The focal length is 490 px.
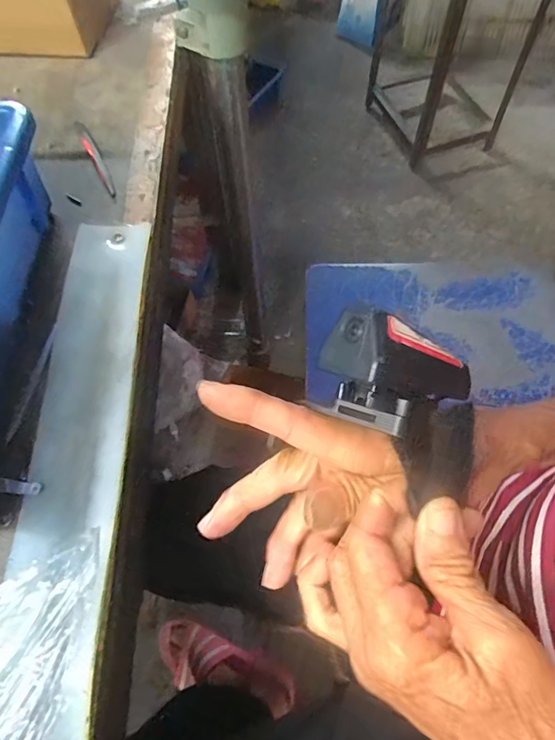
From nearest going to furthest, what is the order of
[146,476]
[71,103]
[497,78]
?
[71,103], [146,476], [497,78]

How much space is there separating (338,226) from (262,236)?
21.9 cm

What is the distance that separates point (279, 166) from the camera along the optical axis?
126.8cm

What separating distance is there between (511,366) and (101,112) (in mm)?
783

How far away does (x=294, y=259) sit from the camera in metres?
1.161

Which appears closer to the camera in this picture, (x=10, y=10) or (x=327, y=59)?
(x=10, y=10)

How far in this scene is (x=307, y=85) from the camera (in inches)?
55.20

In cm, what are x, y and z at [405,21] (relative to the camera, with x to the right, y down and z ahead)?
(39.1, -106.1, 148.1)

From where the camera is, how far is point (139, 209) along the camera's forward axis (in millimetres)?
376

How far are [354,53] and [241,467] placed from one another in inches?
53.84

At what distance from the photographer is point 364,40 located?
156.1cm

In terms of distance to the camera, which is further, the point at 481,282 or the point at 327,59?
the point at 327,59

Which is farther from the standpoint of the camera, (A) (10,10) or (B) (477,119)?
(B) (477,119)

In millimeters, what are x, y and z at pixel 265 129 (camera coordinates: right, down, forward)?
(-31, -638, 1293)

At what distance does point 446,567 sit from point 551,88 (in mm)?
1624

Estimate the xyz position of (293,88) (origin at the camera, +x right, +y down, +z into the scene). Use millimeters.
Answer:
(46, -804, 1390)

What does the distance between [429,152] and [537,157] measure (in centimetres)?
31.9

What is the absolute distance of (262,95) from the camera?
135.0cm

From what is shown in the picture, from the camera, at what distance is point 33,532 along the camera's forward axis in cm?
25.8

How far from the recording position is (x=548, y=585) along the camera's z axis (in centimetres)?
21.9

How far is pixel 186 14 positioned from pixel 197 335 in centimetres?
68.9

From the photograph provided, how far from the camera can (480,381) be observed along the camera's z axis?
0.913 metres

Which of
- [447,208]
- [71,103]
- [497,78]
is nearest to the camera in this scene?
[71,103]
